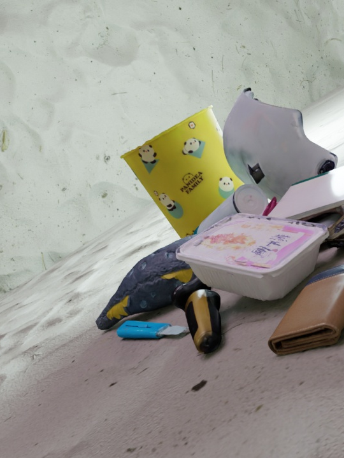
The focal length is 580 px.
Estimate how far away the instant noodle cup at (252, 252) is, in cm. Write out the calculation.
Edge pixels: (179, 247), (315, 267)
Actual size across the line of sight ≈ 17.9 cm
Apparent size = √((315 − 179)² + (267 − 247)²) = 137 px
Depth = focal length × actual size ÷ apparent size = 580 × 17.9 ÷ 137 = 75.8 cm
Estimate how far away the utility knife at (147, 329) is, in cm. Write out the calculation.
Edge pixels: (116, 329), (188, 329)
Actual size across the line of sight ≈ 10.6 cm
Apparent size = 188 − 116 = 72 px
Depth = focal length × actual size ÷ apparent size = 580 × 10.6 ÷ 72 = 85.4 cm
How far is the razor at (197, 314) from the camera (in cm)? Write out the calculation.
Edge pixels: (184, 283), (218, 348)
Actual size across the line of sight ≈ 9.4 cm
Apparent size = √((218 − 184)² + (348 − 283)²) = 73 px
Depth = focal length × actual size ÷ apparent size = 580 × 9.4 ÷ 73 = 74.7 cm
